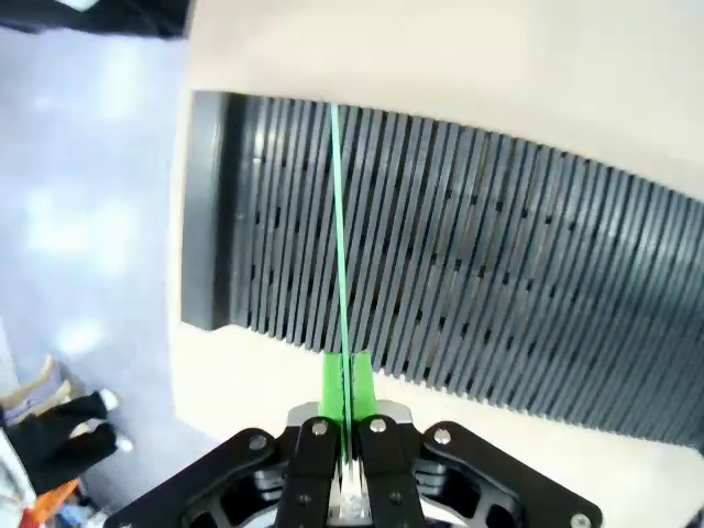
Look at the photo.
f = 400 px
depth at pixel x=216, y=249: 274 millimetres
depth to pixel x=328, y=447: 97 millimetres
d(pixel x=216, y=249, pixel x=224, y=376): 145 millimetres
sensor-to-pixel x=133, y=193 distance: 1463 millimetres
